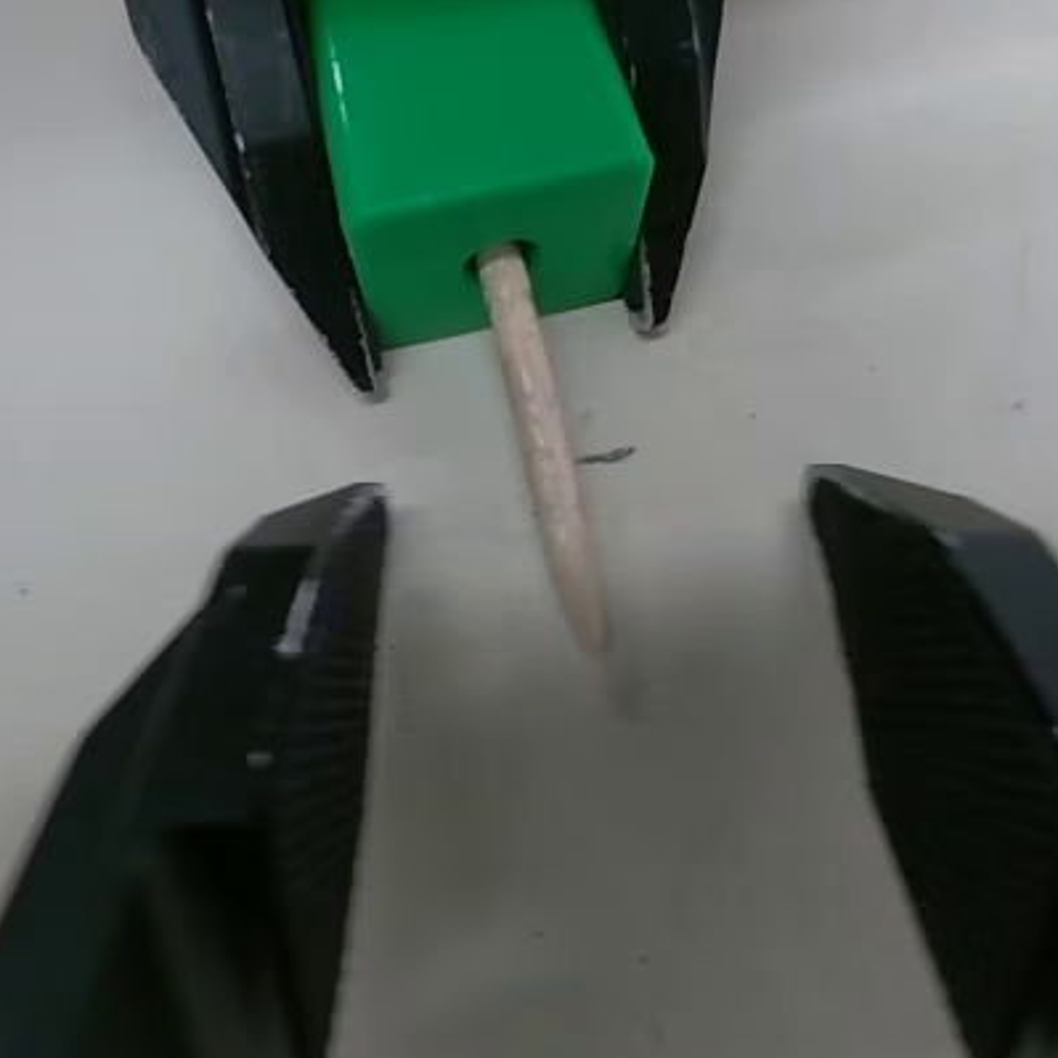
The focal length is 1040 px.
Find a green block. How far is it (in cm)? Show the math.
Pixel: (475, 102)
Endpoints: (333, 164), (628, 102)
Span in the image = √((628 − 333)² + (164 − 102)²) = 301 px
Physical span ≈ 2.9 cm
Distance = focal length × physical span ÷ span in the image = 1040 × 2.9 ÷ 301 = 10.0 cm
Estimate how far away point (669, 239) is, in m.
0.110
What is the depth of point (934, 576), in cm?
7.7
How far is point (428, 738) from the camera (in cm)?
10.0
